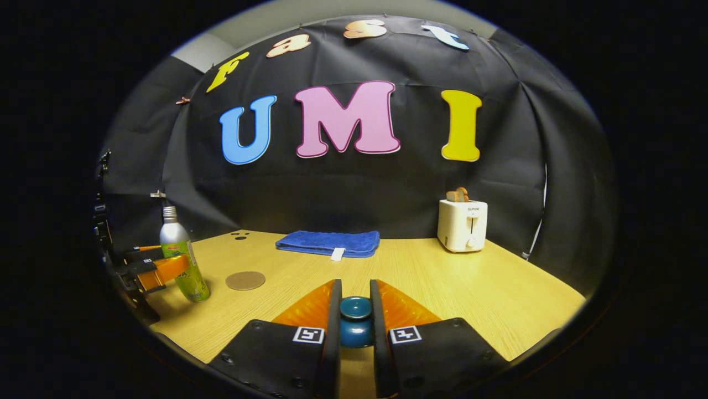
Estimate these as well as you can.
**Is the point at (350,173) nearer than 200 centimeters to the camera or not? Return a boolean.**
true

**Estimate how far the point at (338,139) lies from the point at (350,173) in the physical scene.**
14.7 centimeters

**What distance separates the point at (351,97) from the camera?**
53.3 centimeters

